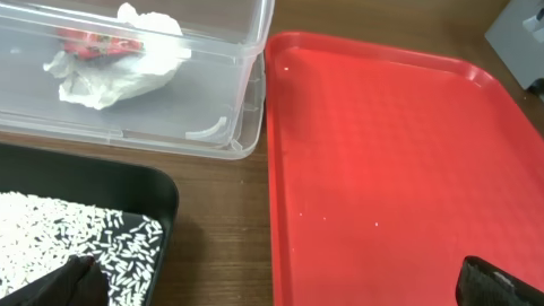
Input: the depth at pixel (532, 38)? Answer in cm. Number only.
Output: 49.1
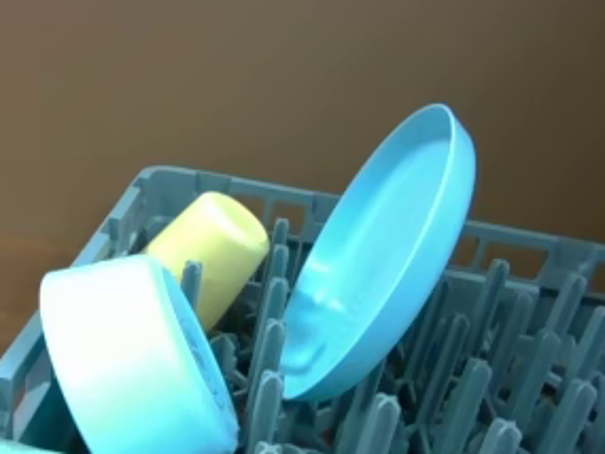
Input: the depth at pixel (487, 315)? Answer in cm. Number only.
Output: 52.1
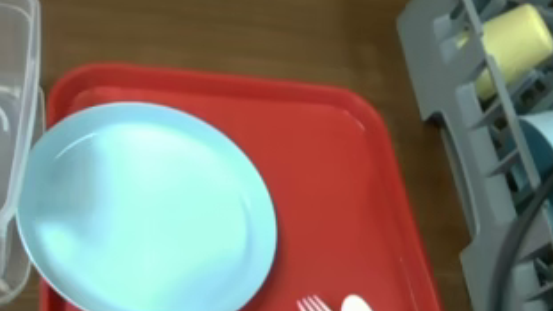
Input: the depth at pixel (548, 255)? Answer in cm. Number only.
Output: 43.3
